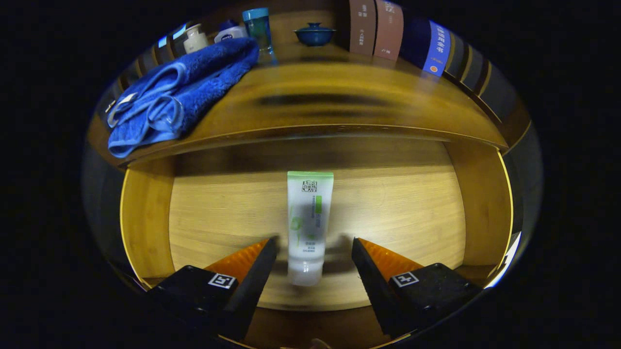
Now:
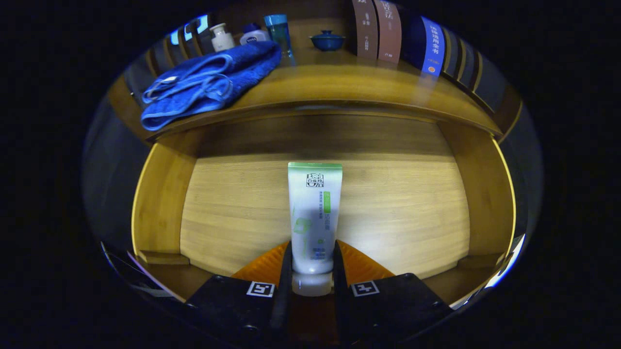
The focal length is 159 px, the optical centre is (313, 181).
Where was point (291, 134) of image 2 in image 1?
[273, 148]
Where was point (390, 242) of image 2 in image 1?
hidden
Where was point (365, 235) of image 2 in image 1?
hidden
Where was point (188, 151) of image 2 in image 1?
[164, 170]
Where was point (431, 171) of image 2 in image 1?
[429, 185]
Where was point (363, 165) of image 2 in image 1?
[357, 183]
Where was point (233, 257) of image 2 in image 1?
hidden
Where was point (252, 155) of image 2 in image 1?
[231, 175]
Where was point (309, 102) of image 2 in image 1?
[292, 127]
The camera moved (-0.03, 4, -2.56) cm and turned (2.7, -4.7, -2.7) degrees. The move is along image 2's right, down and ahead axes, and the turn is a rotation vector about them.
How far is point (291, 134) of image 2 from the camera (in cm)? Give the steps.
Match in image 1: (273, 148)
Lens distortion: too large to triangulate
Estimated depth ≈ 23.5 cm
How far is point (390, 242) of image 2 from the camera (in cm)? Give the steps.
Match in image 1: hidden, so can't triangulate
Estimated depth ≈ 16.4 cm
